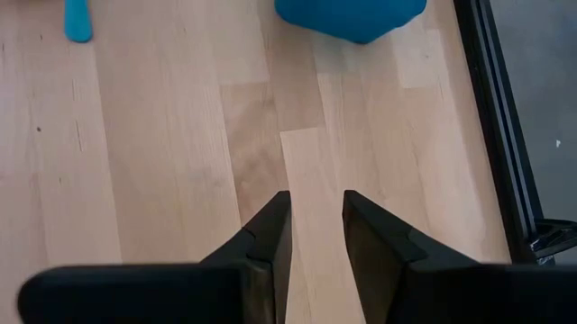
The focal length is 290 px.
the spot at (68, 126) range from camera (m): 0.22
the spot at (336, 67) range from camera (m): 0.29
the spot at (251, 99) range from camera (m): 0.26
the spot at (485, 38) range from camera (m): 0.33
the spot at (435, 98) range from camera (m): 0.32
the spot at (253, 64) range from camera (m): 0.27
